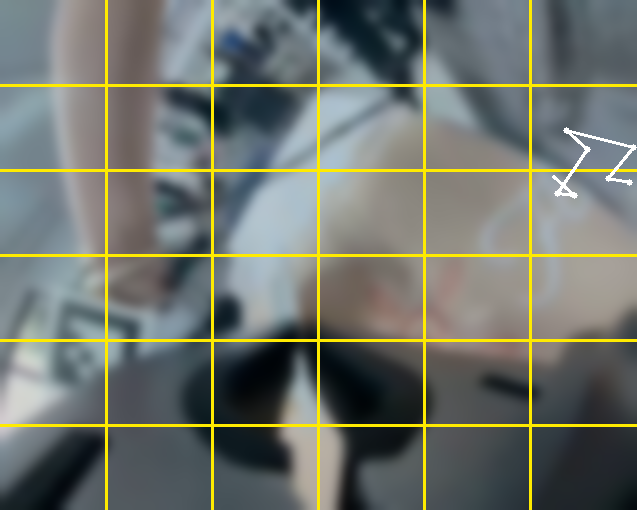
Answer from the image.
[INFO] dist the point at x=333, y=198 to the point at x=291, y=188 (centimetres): 10.5
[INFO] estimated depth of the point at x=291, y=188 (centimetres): 31.2
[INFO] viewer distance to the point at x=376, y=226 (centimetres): 18.9
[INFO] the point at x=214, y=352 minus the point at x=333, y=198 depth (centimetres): -17.1
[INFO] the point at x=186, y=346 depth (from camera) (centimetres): 6.7
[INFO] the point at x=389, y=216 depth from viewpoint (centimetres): 18.2
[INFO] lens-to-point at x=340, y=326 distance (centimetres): 10.4
